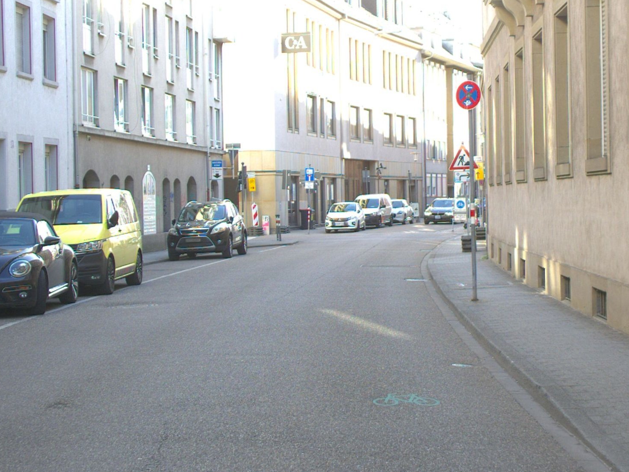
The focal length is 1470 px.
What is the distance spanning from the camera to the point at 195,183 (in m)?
51.5

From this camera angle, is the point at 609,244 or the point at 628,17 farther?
the point at 609,244

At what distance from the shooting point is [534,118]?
25.8 metres

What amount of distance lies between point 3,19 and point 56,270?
12.4 m

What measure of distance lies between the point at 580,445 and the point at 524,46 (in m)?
18.0

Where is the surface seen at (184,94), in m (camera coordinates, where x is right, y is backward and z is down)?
(-4.47, -50.45, -4.82)

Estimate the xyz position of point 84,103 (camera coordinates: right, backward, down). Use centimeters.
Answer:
(-589, -3760, -338)

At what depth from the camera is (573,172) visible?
19.7 m

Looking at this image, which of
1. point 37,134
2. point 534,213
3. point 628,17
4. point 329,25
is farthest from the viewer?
point 329,25

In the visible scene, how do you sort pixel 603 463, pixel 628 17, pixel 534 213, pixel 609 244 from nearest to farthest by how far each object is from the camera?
1. pixel 603 463
2. pixel 628 17
3. pixel 609 244
4. pixel 534 213

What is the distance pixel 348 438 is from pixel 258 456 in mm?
811

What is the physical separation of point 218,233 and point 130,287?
14.7 meters

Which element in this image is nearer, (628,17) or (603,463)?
(603,463)

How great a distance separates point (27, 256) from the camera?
20.7 metres

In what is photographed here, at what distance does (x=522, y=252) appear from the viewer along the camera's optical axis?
2847 centimetres

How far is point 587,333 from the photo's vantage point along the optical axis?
15.6 meters

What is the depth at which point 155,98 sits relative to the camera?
45.8 m

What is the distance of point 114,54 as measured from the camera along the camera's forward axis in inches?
1613

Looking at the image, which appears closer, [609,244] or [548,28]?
[609,244]

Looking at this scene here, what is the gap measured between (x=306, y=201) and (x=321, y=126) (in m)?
5.02

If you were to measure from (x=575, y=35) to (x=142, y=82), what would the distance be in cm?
2554

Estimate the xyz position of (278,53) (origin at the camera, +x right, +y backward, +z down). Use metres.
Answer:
(-1.72, -70.81, -8.72)

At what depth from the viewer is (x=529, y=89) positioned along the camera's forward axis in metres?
25.8
